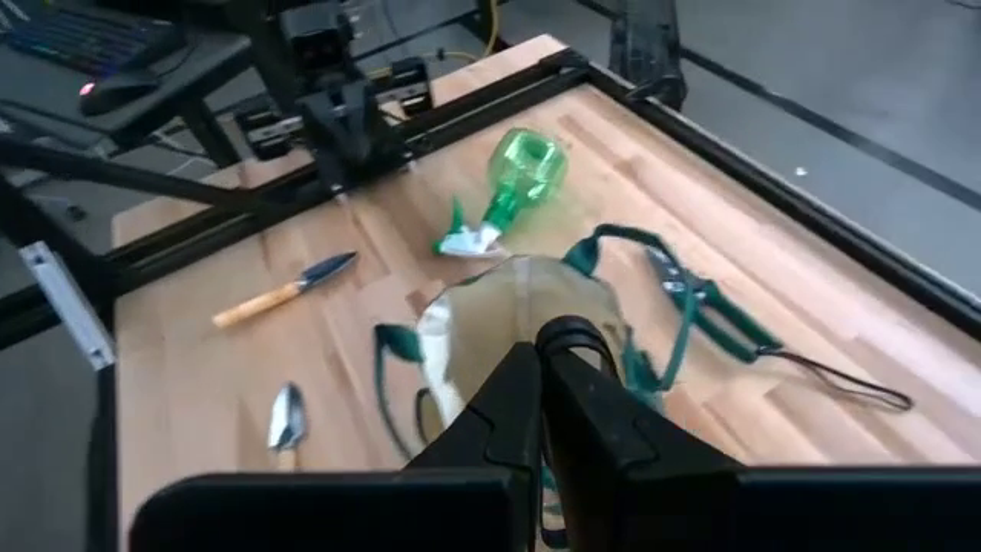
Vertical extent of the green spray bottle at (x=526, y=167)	83 millimetres.
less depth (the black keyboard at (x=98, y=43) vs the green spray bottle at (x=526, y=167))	The green spray bottle.
